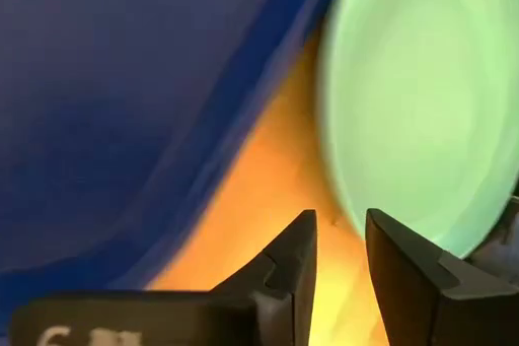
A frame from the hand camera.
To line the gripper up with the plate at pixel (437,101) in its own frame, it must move 1.3 centimeters up.
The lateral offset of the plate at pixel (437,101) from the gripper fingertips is 9.7 centimeters to the right.
